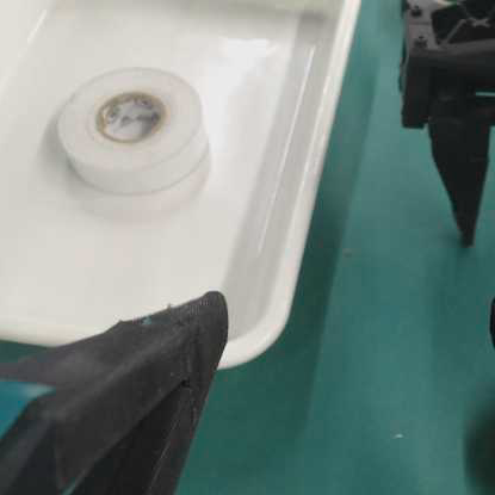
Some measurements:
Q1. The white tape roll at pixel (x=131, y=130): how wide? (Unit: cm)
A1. 7.3

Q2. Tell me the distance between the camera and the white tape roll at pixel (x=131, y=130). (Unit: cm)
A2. 40.9

